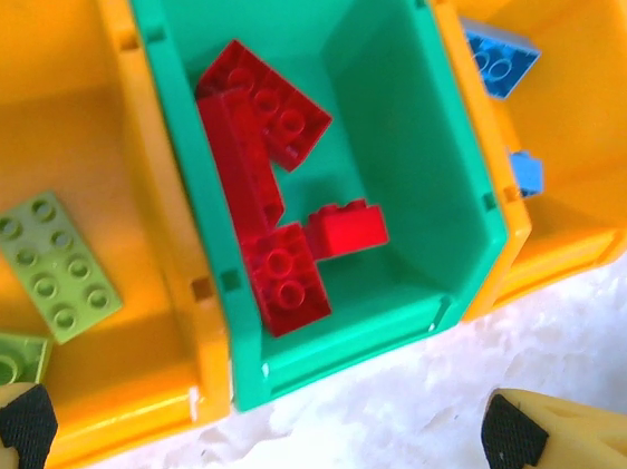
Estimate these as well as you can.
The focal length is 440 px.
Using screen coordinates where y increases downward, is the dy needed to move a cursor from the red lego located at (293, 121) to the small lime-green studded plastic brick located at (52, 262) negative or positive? positive
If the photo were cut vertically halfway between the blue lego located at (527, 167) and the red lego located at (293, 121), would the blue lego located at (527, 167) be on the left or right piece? right
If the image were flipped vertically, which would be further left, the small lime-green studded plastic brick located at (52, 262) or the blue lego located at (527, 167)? the small lime-green studded plastic brick
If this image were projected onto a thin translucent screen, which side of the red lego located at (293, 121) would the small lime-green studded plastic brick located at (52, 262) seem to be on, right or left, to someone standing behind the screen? right
